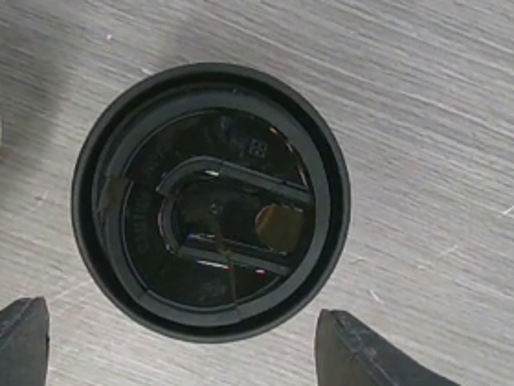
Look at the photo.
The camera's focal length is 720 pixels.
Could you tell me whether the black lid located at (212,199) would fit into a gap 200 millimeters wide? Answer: Yes.
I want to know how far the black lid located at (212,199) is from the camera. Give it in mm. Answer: 223 millimeters, roughly.
